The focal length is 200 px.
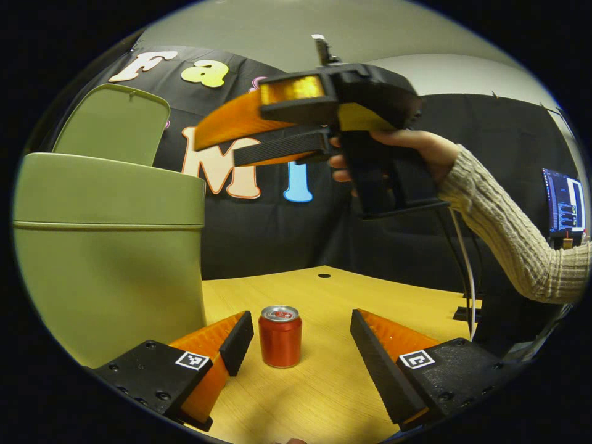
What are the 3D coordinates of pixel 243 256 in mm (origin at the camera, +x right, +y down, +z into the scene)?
(-212, 157, 759)

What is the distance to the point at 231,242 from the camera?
2.378ft

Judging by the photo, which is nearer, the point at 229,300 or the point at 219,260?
the point at 229,300

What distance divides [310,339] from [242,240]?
0.54 m

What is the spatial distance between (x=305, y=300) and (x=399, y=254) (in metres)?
0.68

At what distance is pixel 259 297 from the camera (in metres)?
0.54

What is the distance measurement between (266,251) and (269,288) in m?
0.23

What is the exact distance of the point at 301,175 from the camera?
36.93 inches

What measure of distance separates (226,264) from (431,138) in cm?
75.2

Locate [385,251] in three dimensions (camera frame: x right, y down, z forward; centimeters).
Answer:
(49.7, 18.5, 101.3)

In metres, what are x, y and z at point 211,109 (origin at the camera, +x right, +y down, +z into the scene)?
(-0.352, -0.525, 0.634)

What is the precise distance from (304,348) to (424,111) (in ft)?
4.59

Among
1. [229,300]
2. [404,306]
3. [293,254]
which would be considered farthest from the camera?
[293,254]

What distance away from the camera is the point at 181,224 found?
12.6 cm

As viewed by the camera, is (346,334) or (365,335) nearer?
(365,335)

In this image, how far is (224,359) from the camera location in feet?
0.25

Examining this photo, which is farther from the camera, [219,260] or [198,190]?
[219,260]

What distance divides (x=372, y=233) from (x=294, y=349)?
3.256 ft

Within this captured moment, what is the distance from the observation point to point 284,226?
2.892 feet

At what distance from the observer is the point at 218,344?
0.286ft

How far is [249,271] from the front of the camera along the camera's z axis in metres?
0.78

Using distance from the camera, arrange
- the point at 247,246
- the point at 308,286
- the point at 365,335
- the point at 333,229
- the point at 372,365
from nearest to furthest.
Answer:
the point at 372,365 < the point at 365,335 < the point at 308,286 < the point at 247,246 < the point at 333,229

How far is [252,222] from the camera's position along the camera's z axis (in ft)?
2.56
